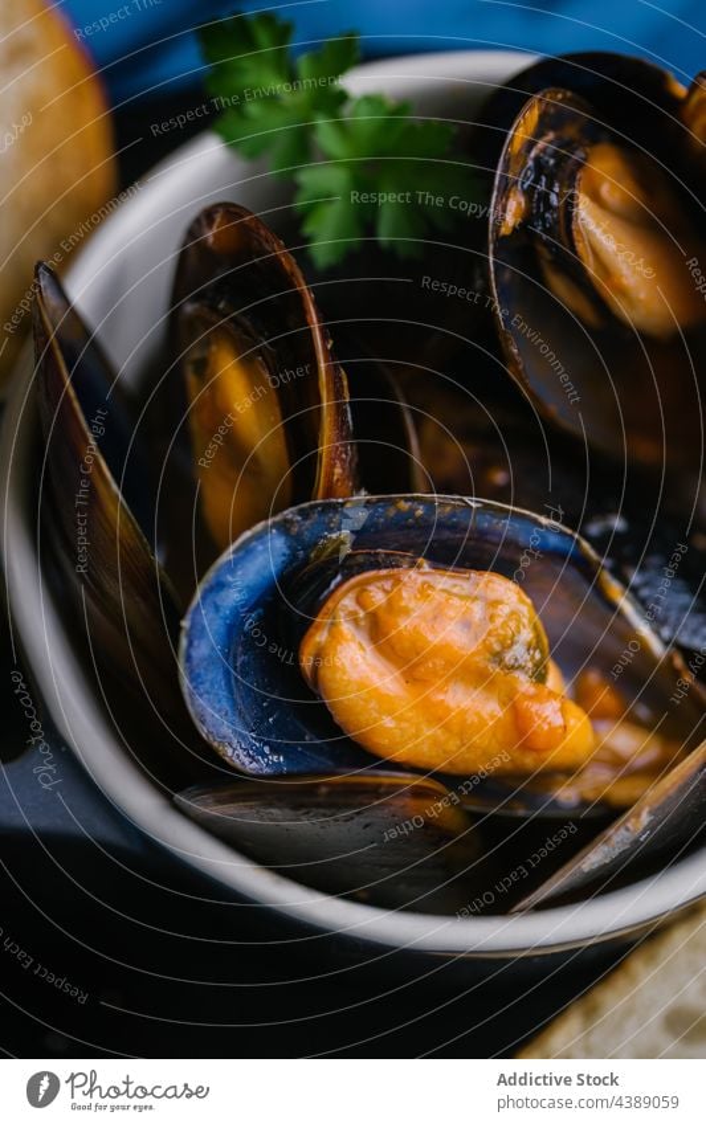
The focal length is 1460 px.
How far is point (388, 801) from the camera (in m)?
0.17
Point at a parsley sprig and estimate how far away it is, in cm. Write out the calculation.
Position in the image: (333, 140)
Opposite edges: (203, 29), (444, 231)
Size in the image = sqrt((444 - 203)**2 + (231 - 29)**2) = 314 px
Physical size ~ 3.9 cm
Depth = focal length * physical size / size in the image = 1460 * 3.9 / 314 = 18.1 cm
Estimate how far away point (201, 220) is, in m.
0.18
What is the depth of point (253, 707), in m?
0.17
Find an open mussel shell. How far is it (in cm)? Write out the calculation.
Position in the image: (403, 531)
Opposite edges: (184, 638), (637, 610)
Size in the image = sqrt((637 - 184)**2 + (638 - 610)**2) = 454 px
Physical size ~ 5.4 cm
Depth = focal length * physical size / size in the image = 1460 * 5.4 / 454 = 17.4 cm
